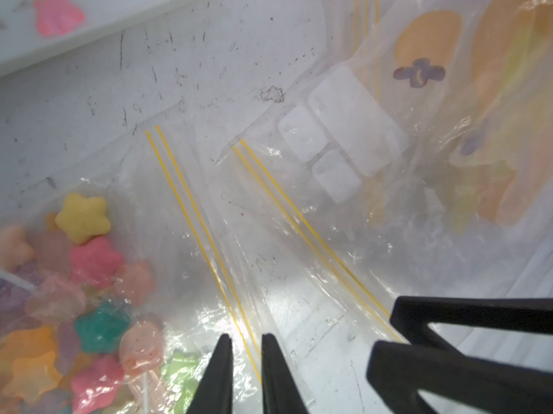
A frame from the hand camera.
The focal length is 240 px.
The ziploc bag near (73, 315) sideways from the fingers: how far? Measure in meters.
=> 0.089 meters to the left
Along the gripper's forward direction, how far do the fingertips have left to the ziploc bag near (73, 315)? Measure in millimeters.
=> 24 millimeters
